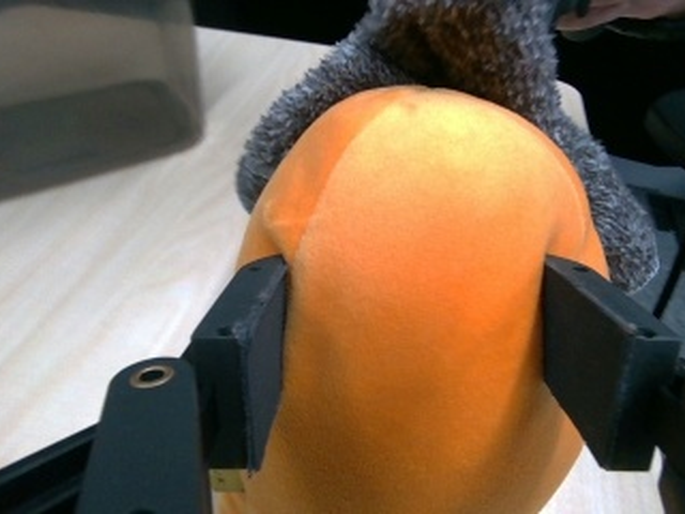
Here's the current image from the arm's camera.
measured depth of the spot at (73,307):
0.236 metres
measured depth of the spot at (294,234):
0.092 metres
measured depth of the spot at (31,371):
0.212 metres
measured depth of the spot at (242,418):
0.069 metres
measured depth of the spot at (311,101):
0.135 metres
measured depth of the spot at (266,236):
0.099 metres
